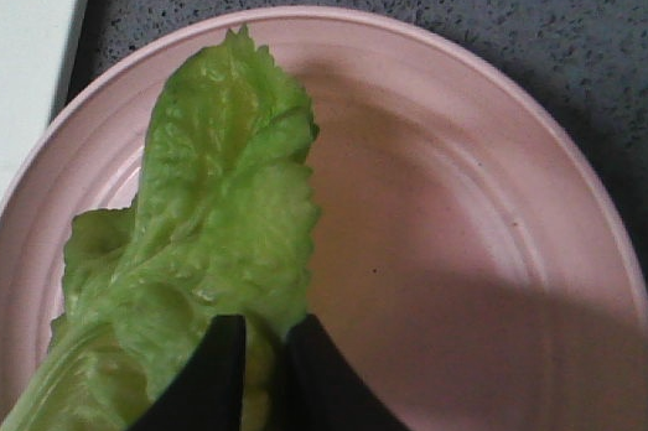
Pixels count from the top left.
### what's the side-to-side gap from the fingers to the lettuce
left: 1.2 centimeters

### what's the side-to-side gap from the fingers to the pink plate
right: 6.1 centimeters

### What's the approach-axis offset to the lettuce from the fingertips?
around 1.9 centimeters

